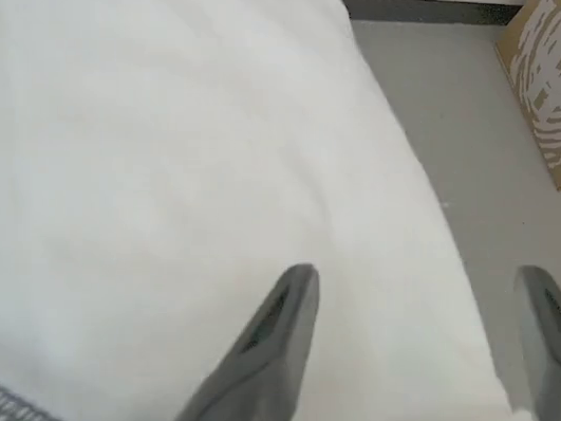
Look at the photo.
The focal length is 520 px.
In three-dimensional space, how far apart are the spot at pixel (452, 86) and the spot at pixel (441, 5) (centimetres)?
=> 12 centimetres
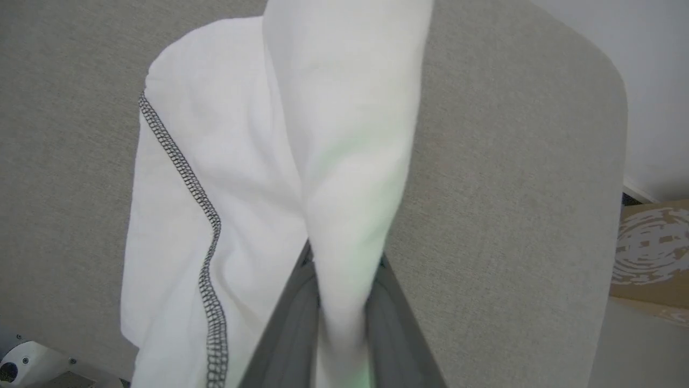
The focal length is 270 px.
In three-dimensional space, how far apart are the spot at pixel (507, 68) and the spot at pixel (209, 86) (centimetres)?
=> 28 centimetres
